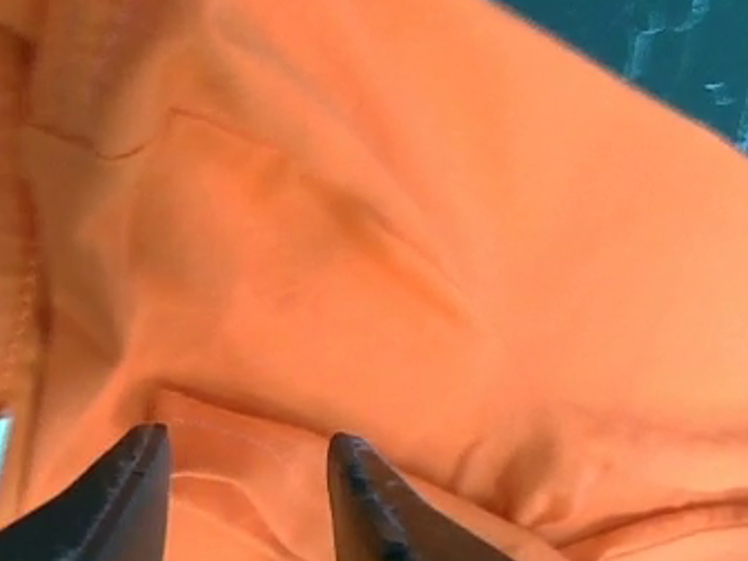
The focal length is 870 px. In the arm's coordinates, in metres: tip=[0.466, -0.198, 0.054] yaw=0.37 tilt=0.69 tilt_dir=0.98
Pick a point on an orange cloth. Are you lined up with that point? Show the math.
Orange cloth: at (228, 176)
Going straight down, the gripper lands at: (155, 368)
Error right in the image: about 0.013 m
Error up in the image: about 0.039 m
Image right, in the arm's axes = (cos(yaw), sin(yaw)) = (cos(0.37), sin(0.37)) = (0.932, 0.362)
Image up, in the arm's axes = (-sin(yaw), cos(yaw)) = (-0.362, 0.932)
Move = error right * image right + error up * image up = 0.013 * (0.932, 0.362) + 0.039 * (-0.362, 0.932) = (-0.002, 0.041) m
Goal = tip + move = (0.466, -0.198) + (-0.002, 0.041) = (0.464, -0.157) m
Distance to move = sqrt((-0.002)^2 + 0.041^2) = 0.041 m
Lined up (within 0.02 m)? 0.041 >= 0.02, so no
